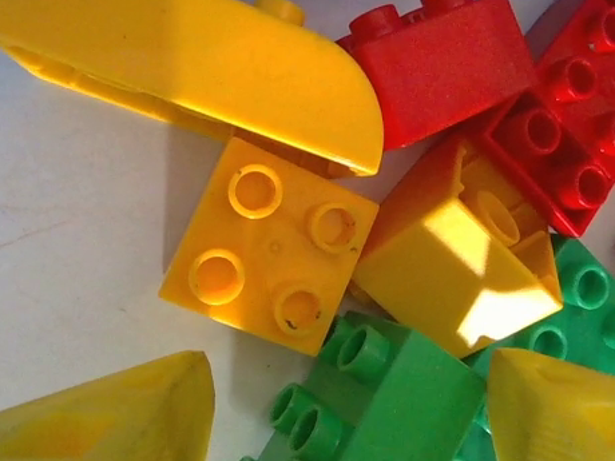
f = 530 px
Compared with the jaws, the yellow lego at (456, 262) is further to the right in the image.
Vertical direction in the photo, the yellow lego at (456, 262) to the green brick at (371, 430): down.
